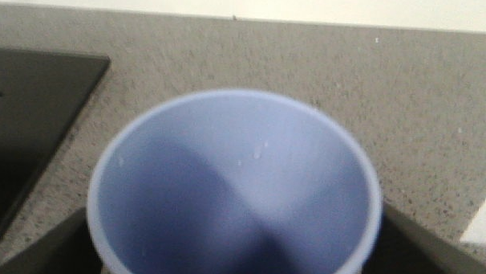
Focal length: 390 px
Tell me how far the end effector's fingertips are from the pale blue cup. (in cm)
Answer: Approximately 3.1 cm.
